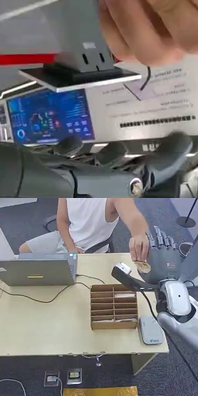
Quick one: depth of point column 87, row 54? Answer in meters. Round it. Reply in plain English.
I'd estimate 1.2 m.

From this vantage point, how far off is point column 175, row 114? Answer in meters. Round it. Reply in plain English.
Close to 4.9 m.

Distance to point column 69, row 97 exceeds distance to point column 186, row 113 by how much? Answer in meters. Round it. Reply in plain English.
0.9 m more distance.

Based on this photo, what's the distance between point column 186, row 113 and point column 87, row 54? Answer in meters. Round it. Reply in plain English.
The distance is about 3.9 m.

